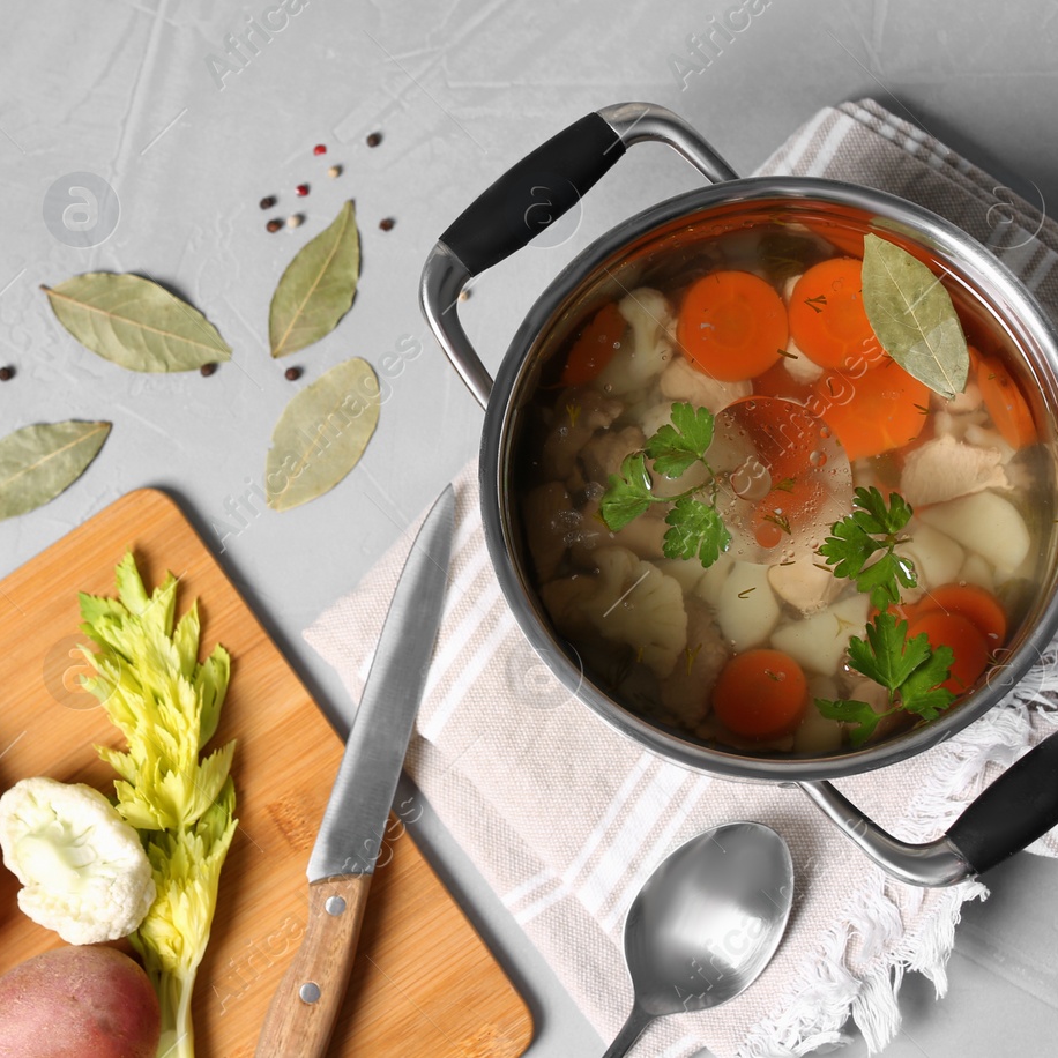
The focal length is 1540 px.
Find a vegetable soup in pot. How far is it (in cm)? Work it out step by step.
Position in the image: (787, 484)
Opposite edges: (571, 300), (997, 661)
Apparent size = √((997 − 571)² + (661 − 300)²) = 558 px
True size ≈ 17.6 cm
Depth = focal length × true size / apparent size = 1540 × 17.6 / 558 = 48.6 cm
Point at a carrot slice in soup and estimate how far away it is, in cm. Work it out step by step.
Position in the image: (872, 408)
Opposite edges: (809, 407), (928, 408)
Apparent size = √((928 − 809)² + (408 − 407)²) = 119 px
True size ≈ 3.7 cm
Depth = focal length × true size / apparent size = 1540 × 3.7 / 119 = 47.9 cm
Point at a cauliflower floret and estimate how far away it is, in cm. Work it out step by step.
Position in the image: (73, 861)
Opposite edges: (16, 783), (131, 933)
Apparent size = √((131 − 16)² + (933 − 783)²) = 189 px
True size ≈ 7.4 cm
Depth = focal length × true size / apparent size = 1540 × 7.4 / 189 = 60.3 cm
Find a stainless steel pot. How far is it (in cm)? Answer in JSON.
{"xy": [983, 297], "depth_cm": 48.7}
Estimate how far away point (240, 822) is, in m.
0.639
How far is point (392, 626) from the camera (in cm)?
62.0
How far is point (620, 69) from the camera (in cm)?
66.6
